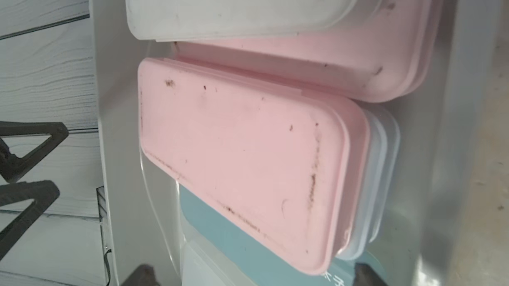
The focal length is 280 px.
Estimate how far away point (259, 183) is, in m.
0.166
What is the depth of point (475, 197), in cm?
15.9
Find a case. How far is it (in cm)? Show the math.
Location: (249, 158)
Opposite edges: (240, 229), (275, 81)
Size in the image = √((275 − 240)² + (229 − 81)²) = 152 px
True size ≈ 9.1 cm
Depth = focal length × true size / size in the image = 280 × 9.1 / 152 = 16.8 cm
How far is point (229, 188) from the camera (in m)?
0.185
